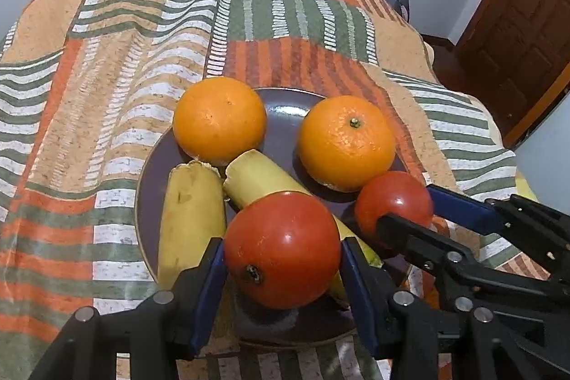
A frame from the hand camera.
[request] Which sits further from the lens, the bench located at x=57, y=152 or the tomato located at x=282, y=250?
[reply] I'd go with the bench.
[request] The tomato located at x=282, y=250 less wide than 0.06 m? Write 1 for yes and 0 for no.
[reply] 1
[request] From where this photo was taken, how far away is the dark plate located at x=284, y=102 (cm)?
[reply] Roughly 22.7 cm from the viewpoint.
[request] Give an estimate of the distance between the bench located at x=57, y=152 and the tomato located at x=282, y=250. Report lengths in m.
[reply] approx 0.207 m
